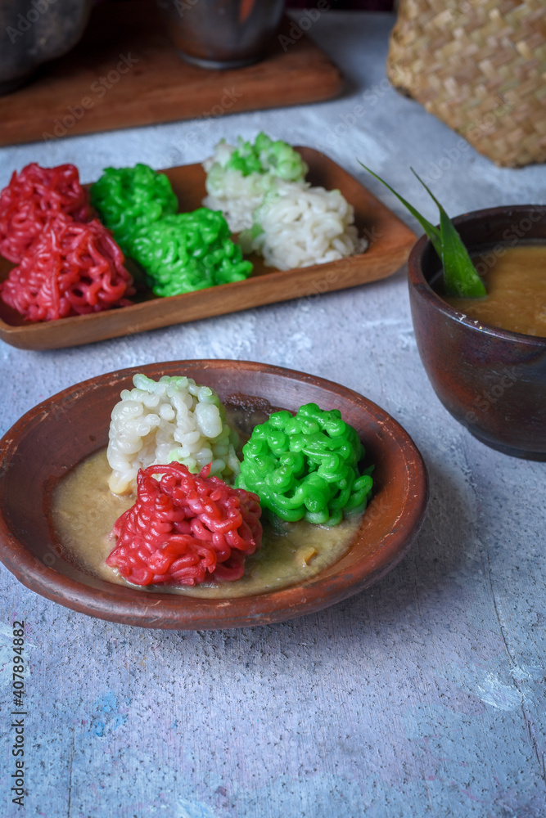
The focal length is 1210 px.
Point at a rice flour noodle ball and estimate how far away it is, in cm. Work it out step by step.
Location: (169, 431)
Opposite edges: (109, 434), (230, 428)
Size in pixels = √((230 − 109)² + (434 − 428)²) = 121 px
Real size ≈ 5.4 cm
Distance = focal length × real size / size in pixels = 1210 × 5.4 / 121 = 54.0 cm
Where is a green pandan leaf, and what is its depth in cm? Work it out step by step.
Location: (447, 249)
Opposite edges: (360, 162), (480, 298)
Size in pixels = √((480 − 360)² + (298 − 162)²) = 181 px
Real size ≈ 8.9 cm
Distance = focal length × real size / size in pixels = 1210 × 8.9 / 181 = 59.5 cm
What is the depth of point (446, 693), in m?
0.502
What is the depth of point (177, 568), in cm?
48.9
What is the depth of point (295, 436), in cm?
52.6
